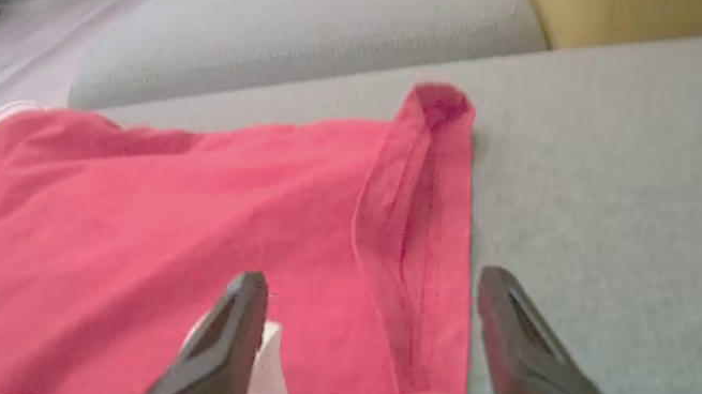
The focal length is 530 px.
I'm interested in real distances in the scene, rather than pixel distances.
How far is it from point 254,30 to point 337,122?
1.186ft

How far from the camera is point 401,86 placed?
34.7 centimetres

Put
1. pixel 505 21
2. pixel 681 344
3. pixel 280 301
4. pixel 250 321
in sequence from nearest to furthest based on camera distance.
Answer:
pixel 250 321 → pixel 681 344 → pixel 280 301 → pixel 505 21

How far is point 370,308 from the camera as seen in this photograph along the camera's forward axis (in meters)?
0.184

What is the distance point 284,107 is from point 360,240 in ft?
0.602

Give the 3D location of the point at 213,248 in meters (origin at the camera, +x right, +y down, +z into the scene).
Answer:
(-0.054, 0.021, 0.210)

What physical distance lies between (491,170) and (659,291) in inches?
3.62

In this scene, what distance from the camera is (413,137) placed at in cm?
21.7

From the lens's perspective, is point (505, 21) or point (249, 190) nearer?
point (249, 190)

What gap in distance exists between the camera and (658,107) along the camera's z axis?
26.9 centimetres

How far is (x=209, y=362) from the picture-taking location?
0.083 meters

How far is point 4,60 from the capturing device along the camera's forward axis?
208.3 centimetres

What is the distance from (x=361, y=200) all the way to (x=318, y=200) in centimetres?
2.4

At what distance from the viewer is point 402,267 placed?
0.196m

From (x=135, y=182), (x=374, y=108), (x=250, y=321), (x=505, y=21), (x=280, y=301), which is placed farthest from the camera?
(x=505, y=21)

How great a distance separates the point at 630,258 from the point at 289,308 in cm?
12.4

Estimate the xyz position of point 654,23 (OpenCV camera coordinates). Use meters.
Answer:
(0.264, -0.152, 0.462)

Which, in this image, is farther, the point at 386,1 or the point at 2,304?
the point at 386,1

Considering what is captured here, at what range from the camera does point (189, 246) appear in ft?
0.686

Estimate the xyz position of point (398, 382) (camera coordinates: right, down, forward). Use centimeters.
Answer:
(1.4, 5.5, 15.2)

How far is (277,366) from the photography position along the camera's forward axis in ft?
0.471

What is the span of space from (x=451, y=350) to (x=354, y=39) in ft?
1.491
